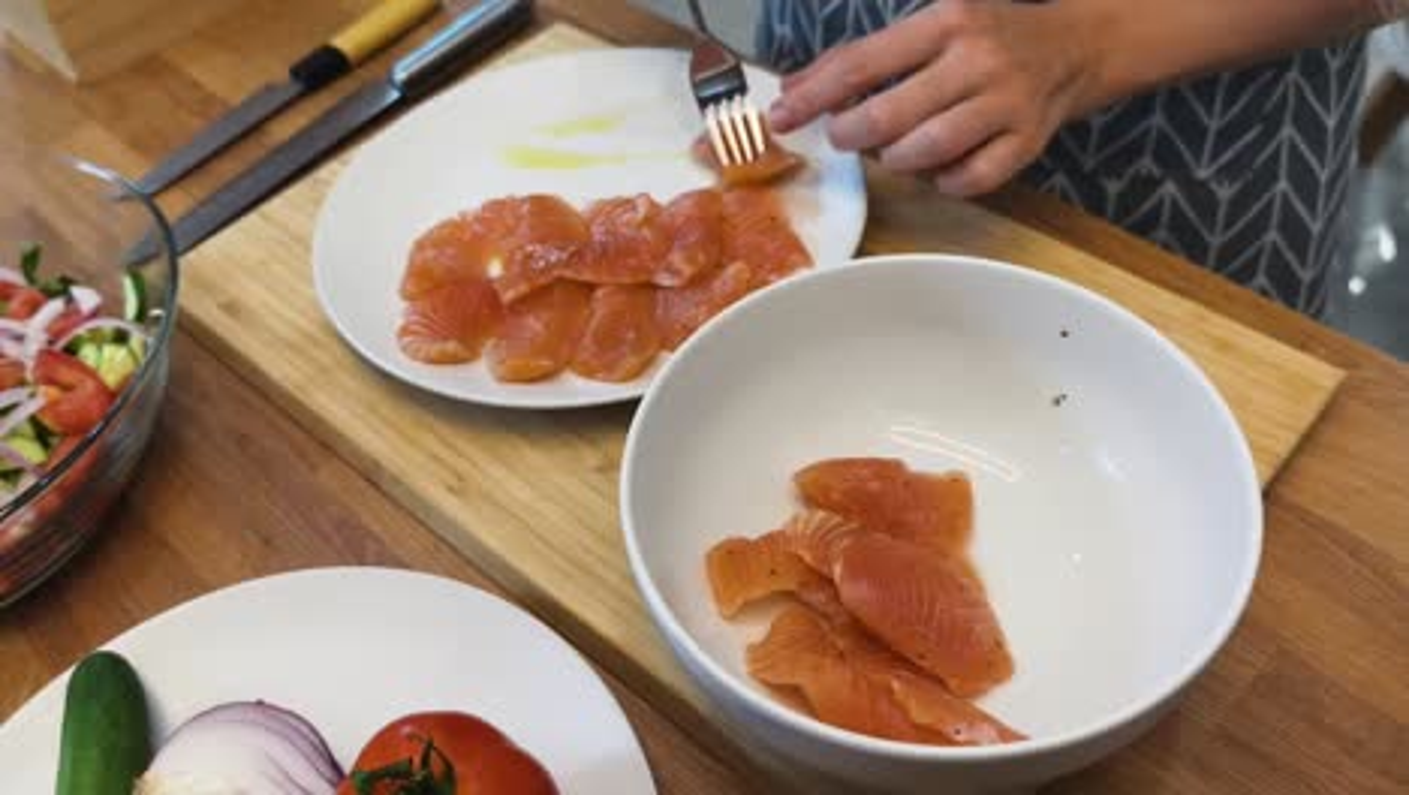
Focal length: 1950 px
Q: Please tell me the depth of the wooden cutting board as seen from the camera. Roughly is fine.
A: 83 cm.
Q: Please tell me the depth of the spot at (1124, 654) as seen from the camera. Roughly is fine.
A: 71 cm.
Q: Please tell me the depth of the white plate located at (495, 158) as seen from the camera. Roughly is fine.
A: 97 cm.
Q: Please tell me the depth of the smoked salmon slice located at (904, 679) as seen from the camera. Roughly is fine.
A: 70 cm.
Q: Please tell me the depth of the spot at (272, 417) as seen from the camera. Roughly is fine.
A: 88 cm.
